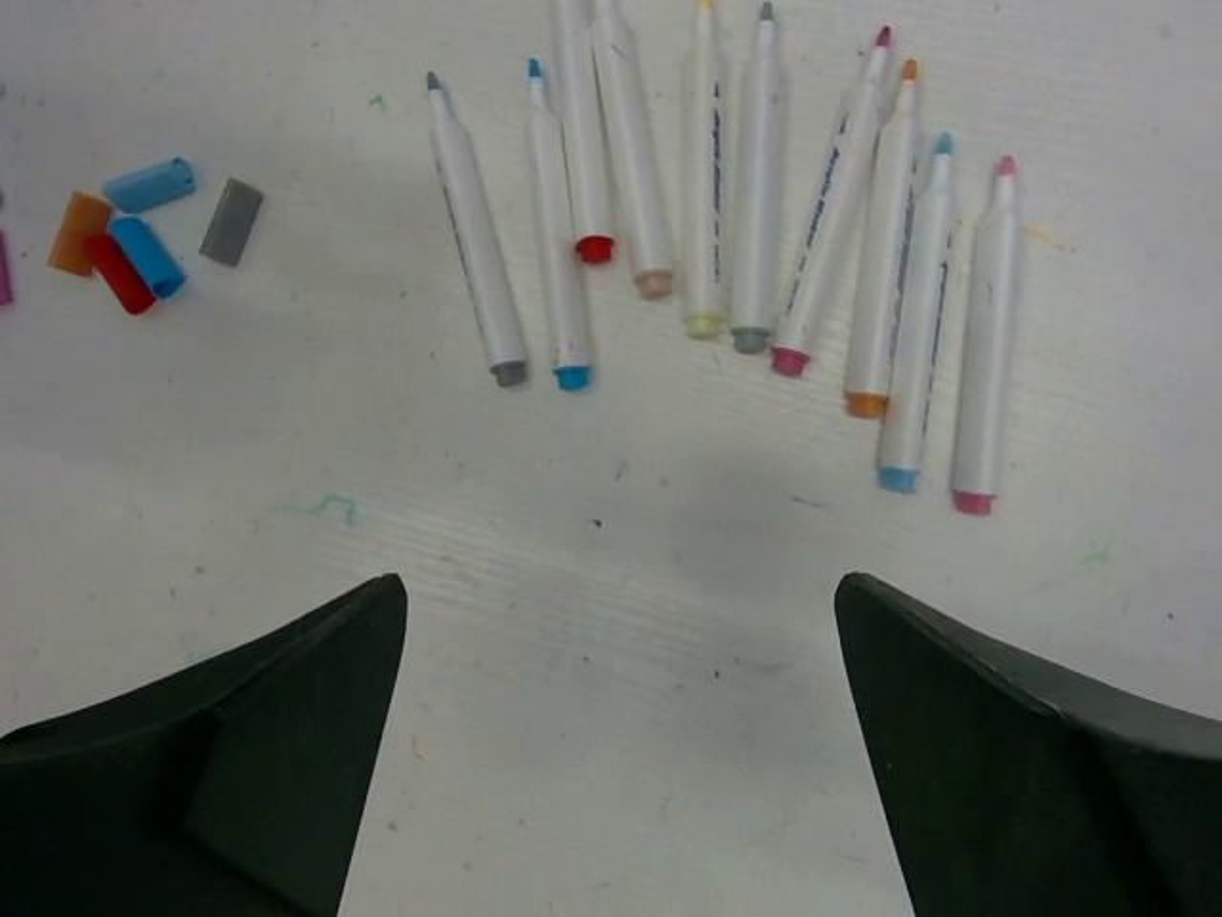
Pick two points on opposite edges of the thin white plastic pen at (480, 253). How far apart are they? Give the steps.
Actual size ~ 11.1 cm
Opposite edges: (434, 76), (514, 384)
Size in the image = sqrt((514 - 434)**2 + (384 - 76)**2) = 318 px
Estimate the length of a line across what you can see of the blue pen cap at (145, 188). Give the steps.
Actual size ~ 3.4 cm
Opposite edges: (109, 201), (192, 173)
Size in the image = sqrt((192 - 109)**2 + (201 - 173)**2) = 88 px
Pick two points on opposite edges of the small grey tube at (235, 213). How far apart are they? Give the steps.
Actual size ~ 3.0 cm
Opposite edges: (217, 260), (247, 185)
Size in the image = sqrt((247 - 217)**2 + (260 - 185)**2) = 81 px
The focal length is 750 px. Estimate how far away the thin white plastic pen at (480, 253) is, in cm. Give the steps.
Depth = focal length * actual size / size in the image = 750 * 11.1 / 318 = 26.2 cm
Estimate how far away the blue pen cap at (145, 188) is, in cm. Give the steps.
Depth = focal length * actual size / size in the image = 750 * 3.4 / 88 = 29.0 cm
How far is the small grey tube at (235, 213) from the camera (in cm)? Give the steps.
Depth = focal length * actual size / size in the image = 750 * 3.0 / 81 = 27.8 cm
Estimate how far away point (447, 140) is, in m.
0.260
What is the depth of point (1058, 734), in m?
0.077
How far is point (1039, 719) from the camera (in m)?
0.081
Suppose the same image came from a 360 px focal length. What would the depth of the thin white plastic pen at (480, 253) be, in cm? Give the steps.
Depth = focal length * actual size / size in the image = 360 * 11.1 / 318 = 12.6 cm
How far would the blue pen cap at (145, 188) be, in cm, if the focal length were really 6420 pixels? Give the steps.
Depth = focal length * actual size / size in the image = 6420 * 3.4 / 88 = 248.0 cm
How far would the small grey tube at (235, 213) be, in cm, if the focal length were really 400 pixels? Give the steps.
Depth = focal length * actual size / size in the image = 400 * 3.0 / 81 = 14.8 cm
